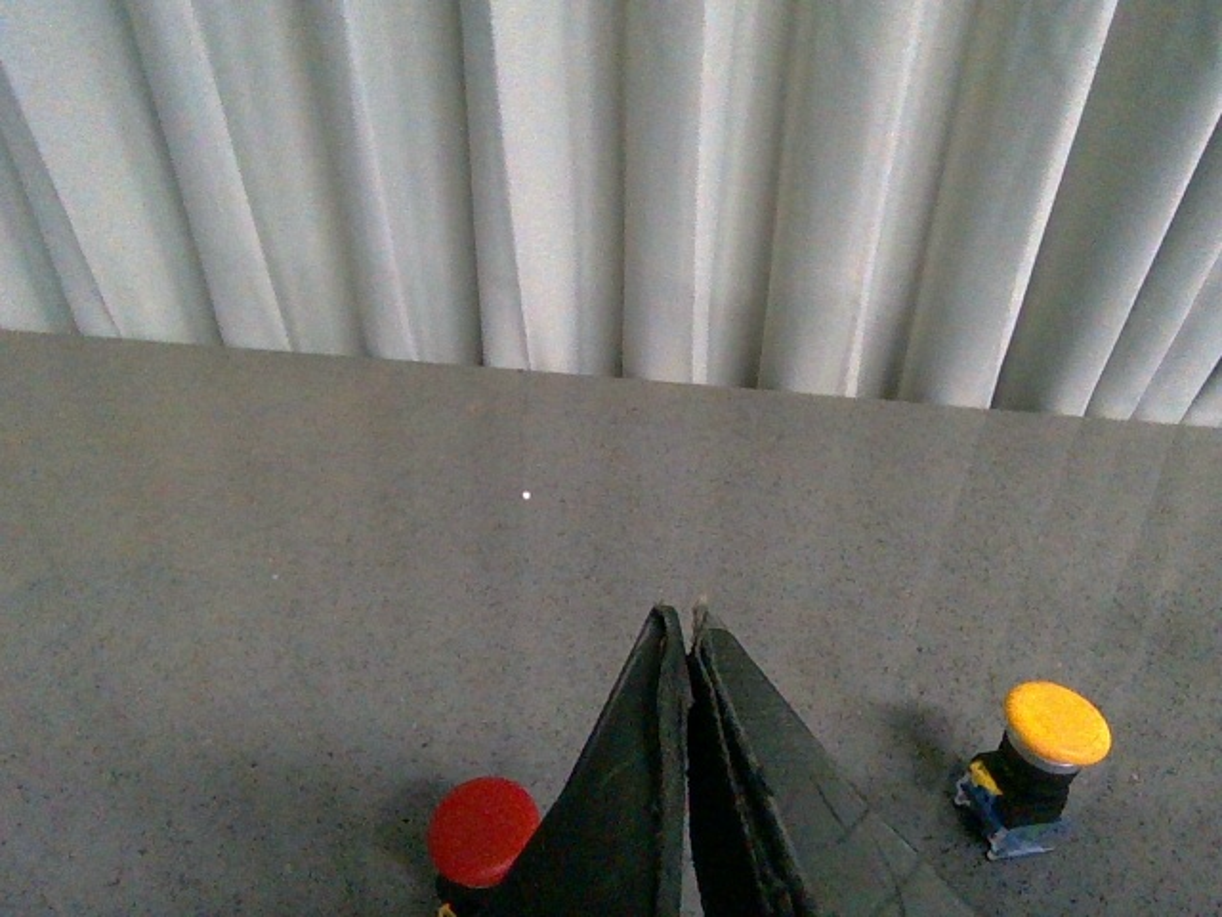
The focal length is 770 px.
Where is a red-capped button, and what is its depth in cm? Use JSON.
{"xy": [480, 831], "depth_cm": 25.5}
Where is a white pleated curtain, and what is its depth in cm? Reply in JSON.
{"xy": [611, 191], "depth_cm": 66.1}
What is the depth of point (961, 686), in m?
0.40
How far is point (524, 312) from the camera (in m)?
0.69
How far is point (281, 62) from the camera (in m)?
0.62
